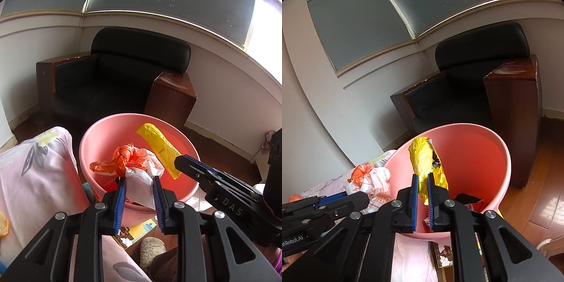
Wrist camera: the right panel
1. How much distance lies between point (417, 111) and point (325, 102), point to point? [inches]
27.0 inches
2. Distance, the crinkled yellow wrapper at pixel (426, 162) to the pink bin at pixel (497, 156)? [inches]
5.2 inches
3. distance camera the pink bin at pixel (497, 156)
[inches]
7.7 inches
